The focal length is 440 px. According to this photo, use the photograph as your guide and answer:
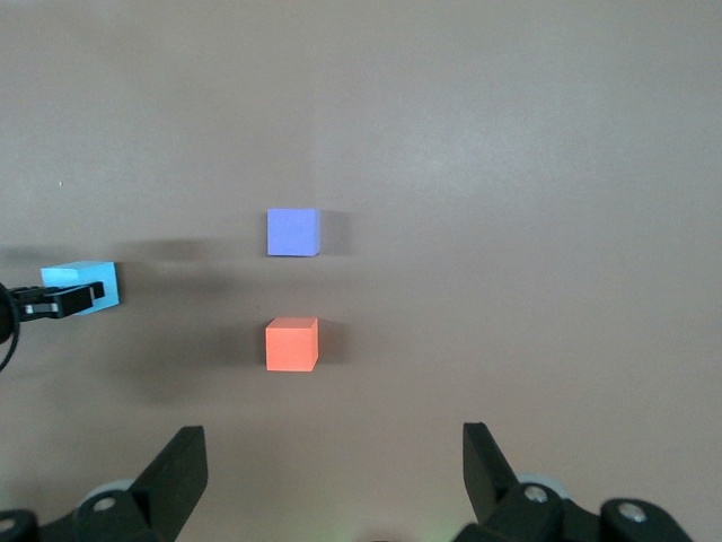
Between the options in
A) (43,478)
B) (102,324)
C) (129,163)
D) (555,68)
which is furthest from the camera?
(43,478)

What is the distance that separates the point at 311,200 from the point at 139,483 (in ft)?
1.718

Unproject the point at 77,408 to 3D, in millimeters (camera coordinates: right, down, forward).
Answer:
(-453, 214, 683)

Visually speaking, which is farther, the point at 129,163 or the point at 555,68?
the point at 129,163

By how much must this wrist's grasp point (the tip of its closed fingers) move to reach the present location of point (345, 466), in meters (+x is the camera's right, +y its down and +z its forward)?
(-0.017, 0.242, 0.512)

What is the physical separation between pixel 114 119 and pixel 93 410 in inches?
17.57

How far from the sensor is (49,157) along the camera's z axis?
62.2 centimetres

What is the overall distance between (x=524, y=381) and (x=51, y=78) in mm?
800

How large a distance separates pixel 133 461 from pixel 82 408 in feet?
0.381

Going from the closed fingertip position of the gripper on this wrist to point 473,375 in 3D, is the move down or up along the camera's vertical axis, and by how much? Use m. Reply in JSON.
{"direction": "down", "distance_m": 0.092}

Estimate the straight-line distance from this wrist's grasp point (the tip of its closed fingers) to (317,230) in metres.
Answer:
0.431

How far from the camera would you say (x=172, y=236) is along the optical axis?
0.632 meters

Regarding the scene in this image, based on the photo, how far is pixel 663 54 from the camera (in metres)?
0.562

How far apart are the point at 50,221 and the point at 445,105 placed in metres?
0.593

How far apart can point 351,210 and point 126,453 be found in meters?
0.527

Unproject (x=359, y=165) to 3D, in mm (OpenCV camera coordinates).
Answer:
(-6, -148, 604)

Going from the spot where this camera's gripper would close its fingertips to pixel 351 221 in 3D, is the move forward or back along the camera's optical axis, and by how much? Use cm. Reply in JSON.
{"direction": "forward", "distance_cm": 45.3}

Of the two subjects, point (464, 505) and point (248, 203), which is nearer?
point (248, 203)

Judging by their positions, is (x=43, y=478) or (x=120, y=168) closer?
(x=120, y=168)

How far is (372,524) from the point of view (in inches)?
27.16

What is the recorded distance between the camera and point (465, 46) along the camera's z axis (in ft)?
1.879

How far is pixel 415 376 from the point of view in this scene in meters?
0.648

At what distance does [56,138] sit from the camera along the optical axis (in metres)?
0.618

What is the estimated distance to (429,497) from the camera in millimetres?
678

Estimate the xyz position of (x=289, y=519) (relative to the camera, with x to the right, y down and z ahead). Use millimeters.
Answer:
(-120, 397, 696)

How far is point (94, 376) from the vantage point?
67.3cm

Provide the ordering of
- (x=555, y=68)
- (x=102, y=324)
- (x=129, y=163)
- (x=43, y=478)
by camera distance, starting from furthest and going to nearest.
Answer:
1. (x=43, y=478)
2. (x=102, y=324)
3. (x=129, y=163)
4. (x=555, y=68)
